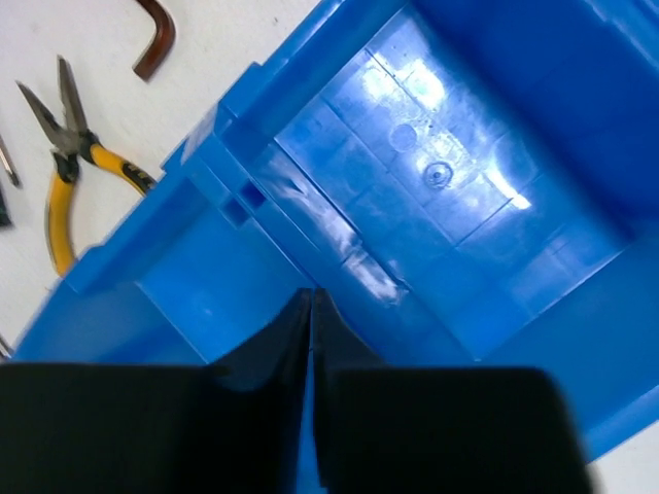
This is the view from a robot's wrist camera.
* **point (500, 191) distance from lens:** 252 millimetres
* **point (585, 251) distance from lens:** 248 millimetres
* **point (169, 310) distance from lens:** 308 millimetres
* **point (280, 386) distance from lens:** 64 millimetres
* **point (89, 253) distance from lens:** 256 millimetres
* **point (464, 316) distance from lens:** 267 millimetres
